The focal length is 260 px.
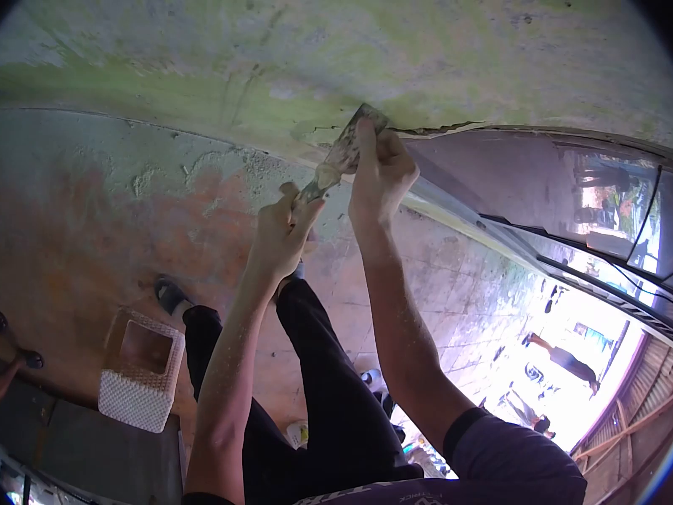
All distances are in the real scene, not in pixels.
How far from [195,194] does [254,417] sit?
75.2 cm

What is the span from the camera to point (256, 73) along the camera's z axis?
0.763 ft

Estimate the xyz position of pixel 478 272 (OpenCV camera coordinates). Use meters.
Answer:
(1.064, 0.144, 1.719)

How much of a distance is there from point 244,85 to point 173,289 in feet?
2.67

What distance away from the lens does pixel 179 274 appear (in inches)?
33.51

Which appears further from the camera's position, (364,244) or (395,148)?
(364,244)

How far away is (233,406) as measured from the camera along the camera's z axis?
0.898 feet

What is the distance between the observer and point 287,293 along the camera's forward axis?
935 mm

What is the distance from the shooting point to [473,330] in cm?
197.0

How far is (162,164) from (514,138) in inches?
38.01

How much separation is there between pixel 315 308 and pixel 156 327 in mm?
650

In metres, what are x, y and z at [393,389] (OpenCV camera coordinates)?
(0.083, 0.196, 0.329)

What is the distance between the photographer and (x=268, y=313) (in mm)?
1082

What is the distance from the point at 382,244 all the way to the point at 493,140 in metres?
0.21

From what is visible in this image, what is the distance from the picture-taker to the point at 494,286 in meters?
1.92

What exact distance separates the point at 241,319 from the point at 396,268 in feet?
0.64

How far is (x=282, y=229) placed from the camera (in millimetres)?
297

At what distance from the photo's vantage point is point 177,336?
0.86 metres

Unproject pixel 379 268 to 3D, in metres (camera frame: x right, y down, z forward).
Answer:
(0.050, 0.019, 0.302)
